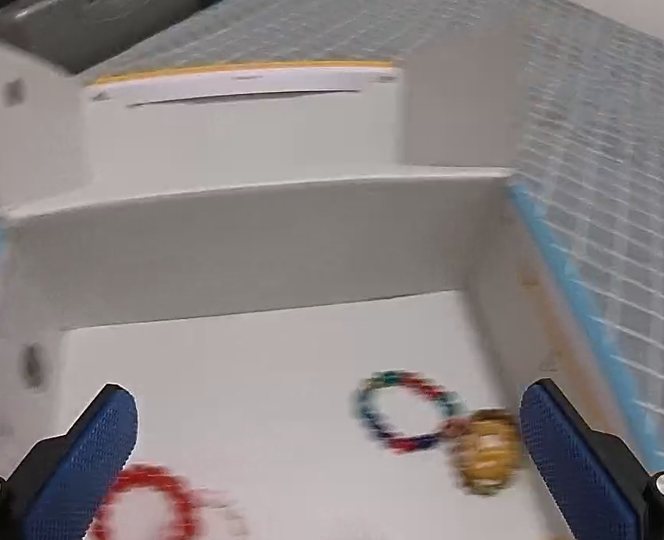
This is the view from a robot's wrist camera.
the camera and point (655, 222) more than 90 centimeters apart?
Nope
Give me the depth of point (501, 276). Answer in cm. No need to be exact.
Roughly 33 centimeters from the viewpoint.
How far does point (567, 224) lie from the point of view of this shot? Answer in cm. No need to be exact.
47 centimeters from the camera.
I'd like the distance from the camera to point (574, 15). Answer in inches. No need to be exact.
About 36 inches.
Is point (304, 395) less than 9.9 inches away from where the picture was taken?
Nope
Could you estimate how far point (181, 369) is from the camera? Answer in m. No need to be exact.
I'd estimate 0.32 meters.
